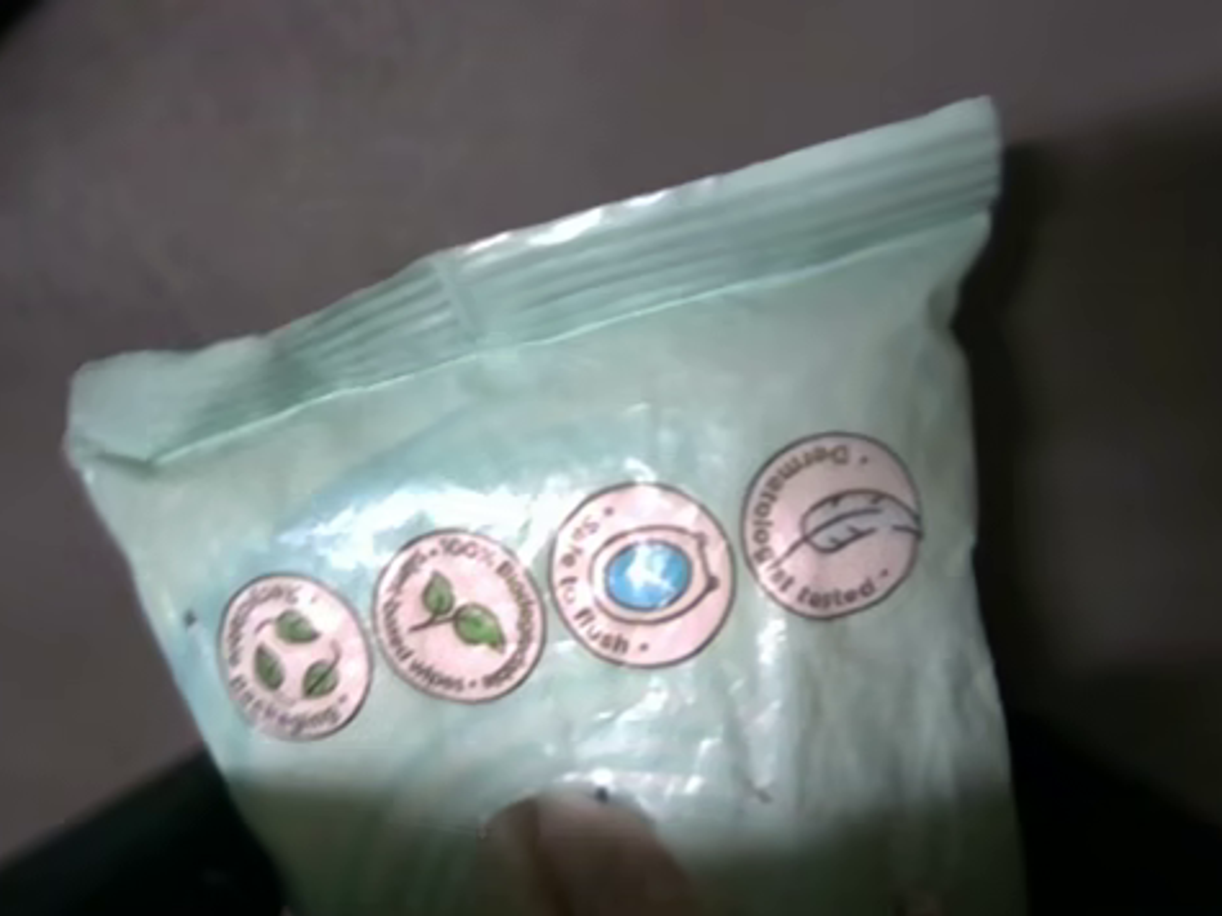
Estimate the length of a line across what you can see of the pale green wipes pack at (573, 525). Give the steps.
True size ≈ 7.3 cm
Edge pixels: (117, 539), (973, 513)
Size in pixels = sqrt((973 - 117)^2 + (539 - 513)^2) = 856 px
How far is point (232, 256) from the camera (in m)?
0.077
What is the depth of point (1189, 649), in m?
0.087
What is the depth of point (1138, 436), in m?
0.082
